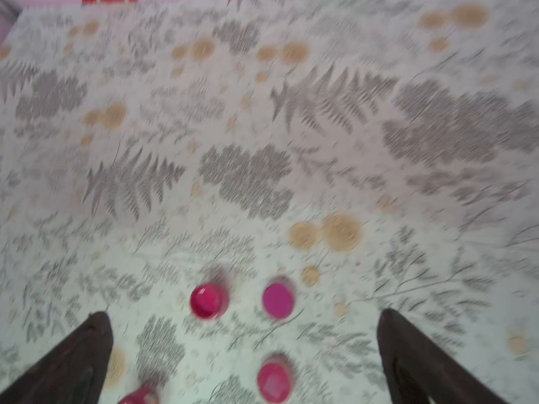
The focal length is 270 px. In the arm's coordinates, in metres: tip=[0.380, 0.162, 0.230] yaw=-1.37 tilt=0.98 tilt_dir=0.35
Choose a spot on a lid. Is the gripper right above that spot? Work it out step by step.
Lid: at (277, 300)
Where the gripper would land: (287, 331)
Error right in the picture ≈ -0.008 m
Error up in the picture ≈ 0.026 m
Picture right, in the arm's axes = (cos(yaw), sin(yaw)) = (cos(-1.37), sin(-1.37)) = (0.199, -0.980)
Picture up, in the arm's axes = (-sin(yaw), cos(yaw)) = (0.980, 0.199)
Move = error right × picture right + error up × picture up = -0.008 × (0.199, -0.980) + 0.026 × (0.980, 0.199) = (0.024, 0.013) m
New position = tip + move = (0.380, 0.162) + (0.024, 0.013) = (0.404, 0.175) m
Distance to move = √(0.024² + 0.013²) = 0.027 m
Lined up (within 0.02 m)? 0.027 ≥ 0.02, so no
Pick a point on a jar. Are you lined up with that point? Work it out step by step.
Jar: at (207, 300)
Where the gripper would land: (287, 331)
Error right in the picture ≈ -0.081 m
Error up in the picture ≈ 0.026 m
Picture right, in the arm's axes = (cos(yaw), sin(yaw)) = (cos(-1.37), sin(-1.37)) = (0.199, -0.980)
Picture up, in the arm's axes = (-sin(yaw), cos(yaw)) = (0.980, 0.199)
Move = error right × picture right + error up × picture up = -0.081 × (0.199, -0.980) + 0.026 × (0.980, 0.199) = (0.009, 0.085) m
New position = tip + move = (0.380, 0.162) + (0.009, 0.085) = (0.389, 0.247) m
Distance to move = √(0.009² + 0.085²) = 0.085 m
Lined up (within 0.02 m)? 0.085 ≥ 0.02, so no
